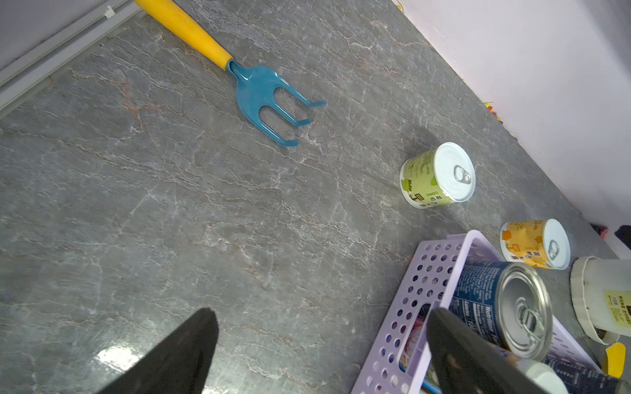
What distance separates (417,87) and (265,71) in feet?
0.87

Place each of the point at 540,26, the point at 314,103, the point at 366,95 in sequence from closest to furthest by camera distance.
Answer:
the point at 314,103 < the point at 366,95 < the point at 540,26

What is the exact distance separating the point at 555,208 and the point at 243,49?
2.281ft

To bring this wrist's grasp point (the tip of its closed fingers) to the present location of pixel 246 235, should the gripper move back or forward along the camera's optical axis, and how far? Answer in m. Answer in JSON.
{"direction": "forward", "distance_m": 0.140}

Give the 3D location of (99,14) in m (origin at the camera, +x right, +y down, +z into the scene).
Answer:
(-0.250, -0.192, 0.252)

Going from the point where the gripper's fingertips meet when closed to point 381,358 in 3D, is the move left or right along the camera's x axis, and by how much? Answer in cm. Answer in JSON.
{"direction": "right", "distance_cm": 7.0}

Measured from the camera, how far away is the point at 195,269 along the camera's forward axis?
0.21 m

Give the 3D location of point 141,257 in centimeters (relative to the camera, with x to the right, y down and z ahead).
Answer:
(-15.9, 5.3, 19.9)

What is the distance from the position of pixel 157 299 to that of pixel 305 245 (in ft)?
0.48

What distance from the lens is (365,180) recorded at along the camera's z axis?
0.31 m

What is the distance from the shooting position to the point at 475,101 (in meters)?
0.45

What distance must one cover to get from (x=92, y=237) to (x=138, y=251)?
0.115 ft

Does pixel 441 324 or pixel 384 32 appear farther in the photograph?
pixel 384 32

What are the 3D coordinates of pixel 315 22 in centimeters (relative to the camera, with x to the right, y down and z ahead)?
(-0.4, -23.5, 32.3)

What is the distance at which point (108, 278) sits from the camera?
0.616 feet

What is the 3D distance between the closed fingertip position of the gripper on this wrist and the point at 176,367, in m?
0.05

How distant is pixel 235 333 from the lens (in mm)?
216

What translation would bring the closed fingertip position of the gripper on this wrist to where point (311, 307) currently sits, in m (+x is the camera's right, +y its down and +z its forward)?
(-0.008, 0.068, 0.153)

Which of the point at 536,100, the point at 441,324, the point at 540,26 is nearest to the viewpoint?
the point at 441,324

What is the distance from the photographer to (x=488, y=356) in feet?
0.21

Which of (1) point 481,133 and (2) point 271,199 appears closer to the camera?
(2) point 271,199

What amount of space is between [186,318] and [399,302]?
0.23 m

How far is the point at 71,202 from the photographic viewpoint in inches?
7.36

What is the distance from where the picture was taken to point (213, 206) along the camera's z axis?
0.751 feet

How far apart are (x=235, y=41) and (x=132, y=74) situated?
4.59 inches

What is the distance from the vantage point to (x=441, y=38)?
0.43 metres

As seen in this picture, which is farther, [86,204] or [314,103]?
[314,103]
